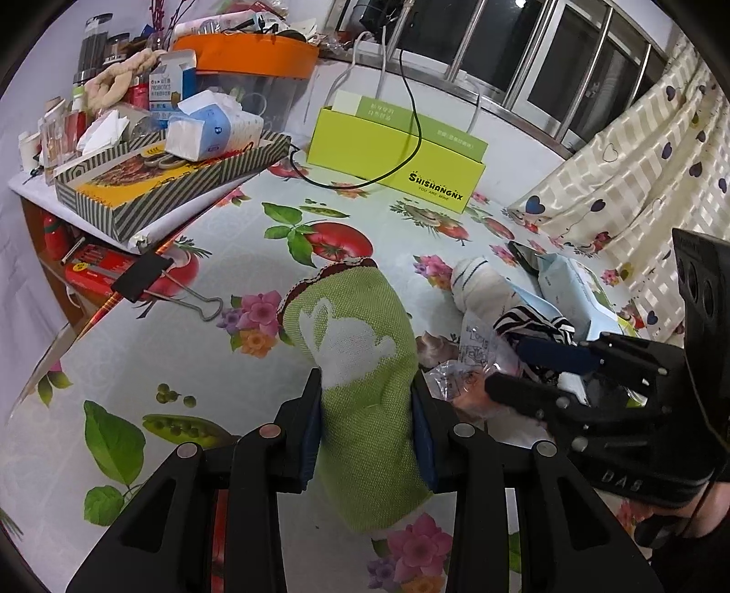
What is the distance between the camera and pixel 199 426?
0.118 metres

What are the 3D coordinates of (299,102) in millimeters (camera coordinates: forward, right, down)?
(499, -142, -458)

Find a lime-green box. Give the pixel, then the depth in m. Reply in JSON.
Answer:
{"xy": [397, 159], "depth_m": 0.387}

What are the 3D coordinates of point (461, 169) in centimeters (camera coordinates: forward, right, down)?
(38.2, 15.4, -21.4)

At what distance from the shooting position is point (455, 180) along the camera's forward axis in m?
0.399

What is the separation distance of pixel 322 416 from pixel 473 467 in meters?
0.058

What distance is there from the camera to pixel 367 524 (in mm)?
86

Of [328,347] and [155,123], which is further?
[155,123]

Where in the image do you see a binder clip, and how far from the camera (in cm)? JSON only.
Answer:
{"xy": [151, 278], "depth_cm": 16.6}

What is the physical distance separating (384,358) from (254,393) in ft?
0.272

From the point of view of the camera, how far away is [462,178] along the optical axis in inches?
15.48

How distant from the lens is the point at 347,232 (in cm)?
28.2

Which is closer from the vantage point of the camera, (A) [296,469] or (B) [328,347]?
(A) [296,469]

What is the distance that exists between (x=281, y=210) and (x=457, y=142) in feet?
0.928

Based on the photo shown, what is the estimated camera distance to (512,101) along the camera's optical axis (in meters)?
0.420

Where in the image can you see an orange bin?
[246, 49]

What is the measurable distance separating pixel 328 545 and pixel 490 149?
26.69 inches

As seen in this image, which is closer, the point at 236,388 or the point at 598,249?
the point at 236,388

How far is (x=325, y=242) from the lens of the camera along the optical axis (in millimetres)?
258

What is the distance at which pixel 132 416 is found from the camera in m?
0.104

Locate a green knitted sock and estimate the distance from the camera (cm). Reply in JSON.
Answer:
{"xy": [360, 365], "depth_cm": 10.2}
